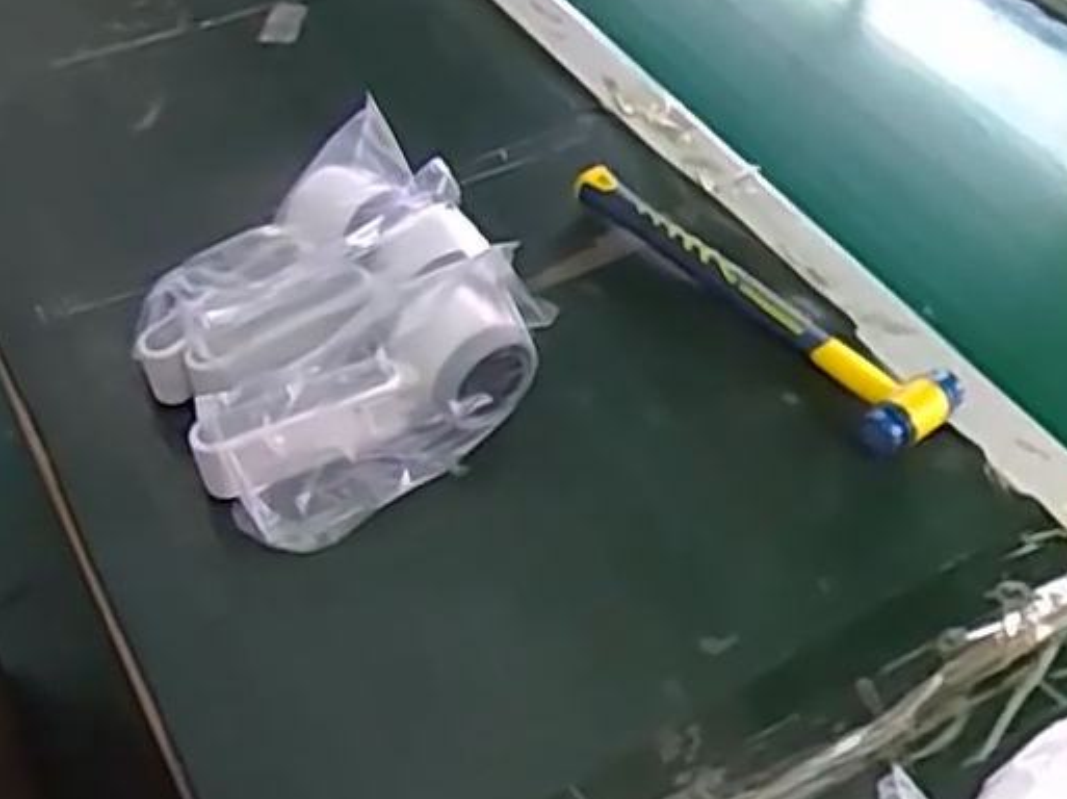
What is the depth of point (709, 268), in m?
0.673
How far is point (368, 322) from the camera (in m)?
0.588
